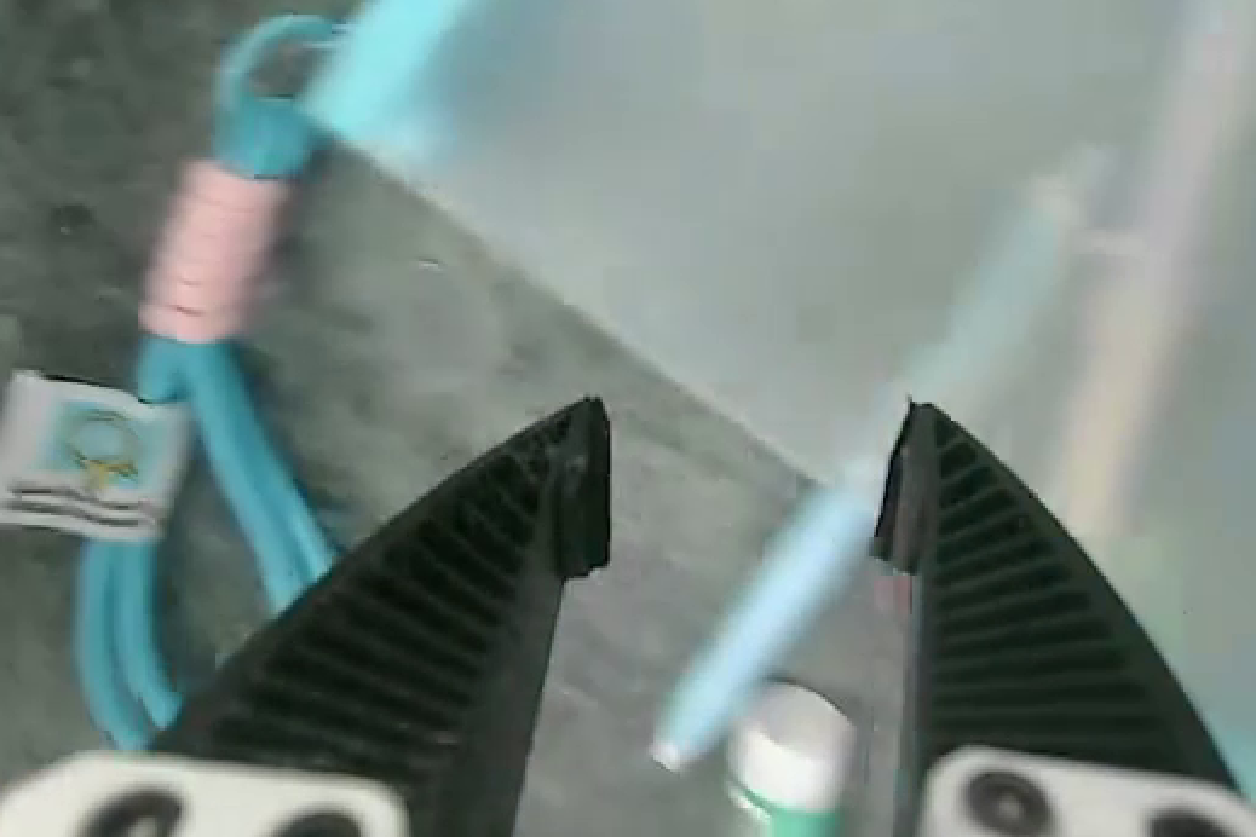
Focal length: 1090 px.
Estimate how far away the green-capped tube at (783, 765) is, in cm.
22.5
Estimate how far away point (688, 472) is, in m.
0.21
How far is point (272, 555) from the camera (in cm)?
20.7
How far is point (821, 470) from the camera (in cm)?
20.7
